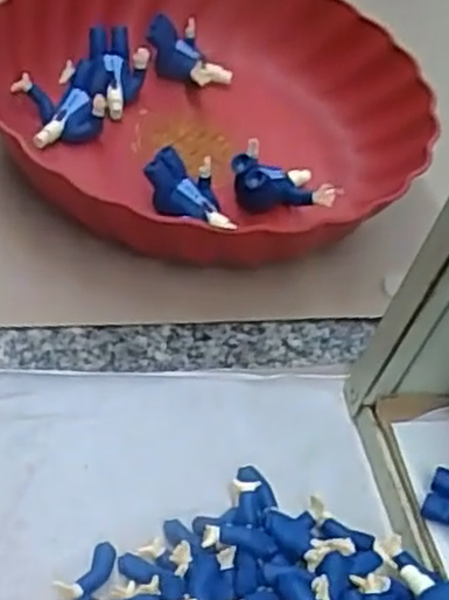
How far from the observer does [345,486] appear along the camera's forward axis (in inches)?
13.89

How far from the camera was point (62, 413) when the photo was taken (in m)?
0.341

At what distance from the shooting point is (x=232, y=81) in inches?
20.86

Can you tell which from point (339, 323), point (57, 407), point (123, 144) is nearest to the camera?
point (57, 407)

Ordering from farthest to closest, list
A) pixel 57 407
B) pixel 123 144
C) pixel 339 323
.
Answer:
pixel 123 144, pixel 339 323, pixel 57 407

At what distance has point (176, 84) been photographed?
530 millimetres

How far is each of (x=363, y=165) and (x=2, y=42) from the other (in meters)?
0.214

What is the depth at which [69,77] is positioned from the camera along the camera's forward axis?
47.8cm

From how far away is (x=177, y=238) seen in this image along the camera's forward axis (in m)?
0.385

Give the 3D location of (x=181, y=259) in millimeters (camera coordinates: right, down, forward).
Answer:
(-23, -19, 412)

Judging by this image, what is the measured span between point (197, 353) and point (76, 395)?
0.217 feet

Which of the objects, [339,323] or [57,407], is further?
[339,323]

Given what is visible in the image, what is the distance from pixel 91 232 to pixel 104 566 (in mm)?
184

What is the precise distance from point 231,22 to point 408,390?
309 mm

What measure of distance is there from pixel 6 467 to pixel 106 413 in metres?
0.052

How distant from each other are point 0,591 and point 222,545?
0.290ft

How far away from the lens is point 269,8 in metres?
0.562

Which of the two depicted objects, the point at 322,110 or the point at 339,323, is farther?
the point at 322,110

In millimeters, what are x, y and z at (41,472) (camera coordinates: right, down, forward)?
(-78, 73, 322)

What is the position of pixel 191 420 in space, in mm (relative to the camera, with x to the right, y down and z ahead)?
(-15, 55, 352)

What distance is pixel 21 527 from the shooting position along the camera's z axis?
303 mm

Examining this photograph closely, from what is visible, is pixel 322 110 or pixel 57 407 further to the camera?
pixel 322 110

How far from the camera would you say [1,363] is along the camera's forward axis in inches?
13.89
